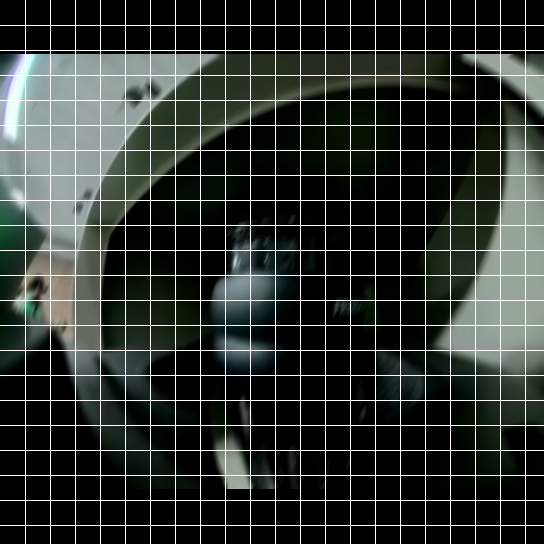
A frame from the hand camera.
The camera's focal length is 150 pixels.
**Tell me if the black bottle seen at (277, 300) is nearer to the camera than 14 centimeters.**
Yes

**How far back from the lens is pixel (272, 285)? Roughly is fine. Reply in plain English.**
Along the camera's viewing axis, pixel (272, 285) is 7 centimeters out.

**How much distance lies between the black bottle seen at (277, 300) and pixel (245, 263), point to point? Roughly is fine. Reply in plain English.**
The segment joining the black bottle seen at (277, 300) and pixel (245, 263) has a length of 3 centimeters.

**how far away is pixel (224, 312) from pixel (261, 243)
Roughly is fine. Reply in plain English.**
A string stretched from pixel (261, 243) to pixel (224, 312) would measure 5 centimeters.

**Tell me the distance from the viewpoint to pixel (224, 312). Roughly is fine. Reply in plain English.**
In camera coordinates, pixel (224, 312) has a depth of 9 centimeters.

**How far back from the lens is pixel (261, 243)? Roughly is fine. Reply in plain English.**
Along the camera's viewing axis, pixel (261, 243) is 8 centimeters out.

